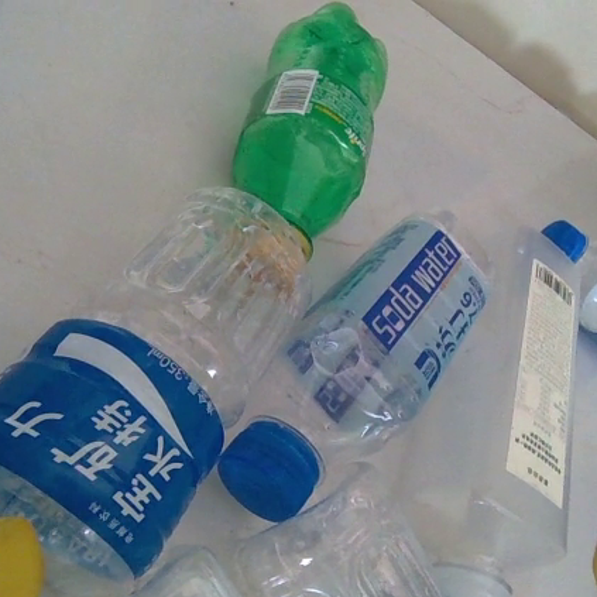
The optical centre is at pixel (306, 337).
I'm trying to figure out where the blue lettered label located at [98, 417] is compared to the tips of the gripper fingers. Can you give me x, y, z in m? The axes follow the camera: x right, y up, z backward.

[-0.051, 0.016, -0.038]

